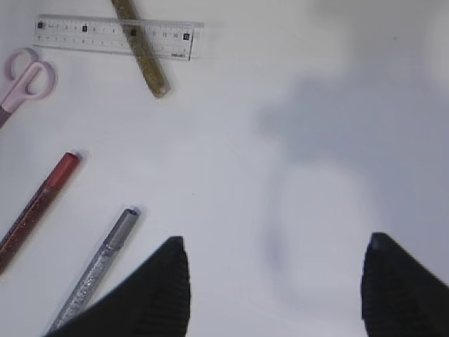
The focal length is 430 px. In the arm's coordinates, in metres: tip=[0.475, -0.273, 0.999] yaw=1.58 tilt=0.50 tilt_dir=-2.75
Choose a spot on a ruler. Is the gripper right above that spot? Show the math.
Ruler: at (56, 30)
Going straight down, the gripper lands at: (321, 198)
Error right in the picture ≈ -0.234 m
Error up in the picture ≈ 0.146 m
Picture right, in the arm's axes = (cos(yaw), sin(yaw)) = (cos(1.58), sin(1.58)) = (-0.009, 1.000)
Picture up, in the arm's axes = (-sin(yaw), cos(yaw)) = (-1.000, -0.009)
Move = error right × picture right + error up × picture up = -0.234 × (-0.009, 1.000) + 0.146 × (-1.000, -0.009) = (-0.144, -0.235) m
Goal = tip + move = (0.475, -0.273) + (-0.144, -0.235) = (0.331, -0.508) m
Length of the move = √((-0.144)² + (-0.235)²) = 0.276 m
Lined up (within 0.02 m)? 0.276 ≥ 0.02, so no
